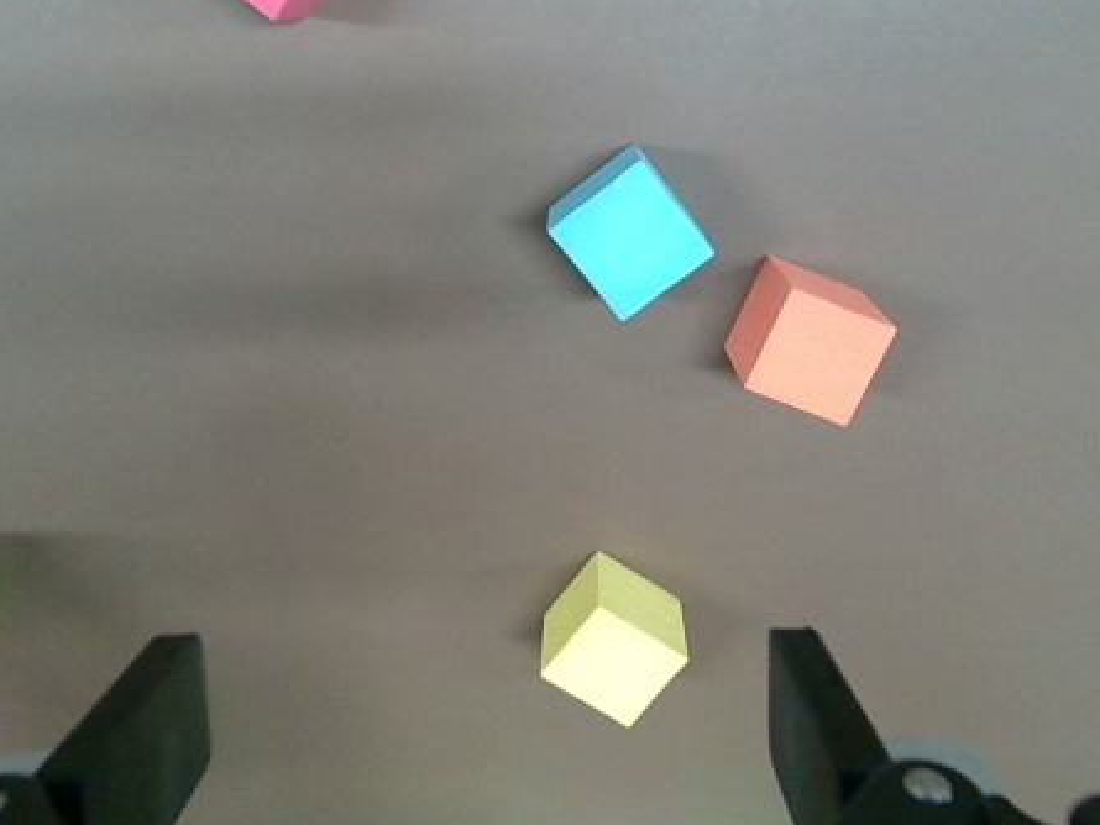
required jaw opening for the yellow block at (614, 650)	82 mm
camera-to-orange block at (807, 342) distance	481 mm
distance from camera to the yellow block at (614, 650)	544 mm
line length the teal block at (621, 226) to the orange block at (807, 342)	111 mm
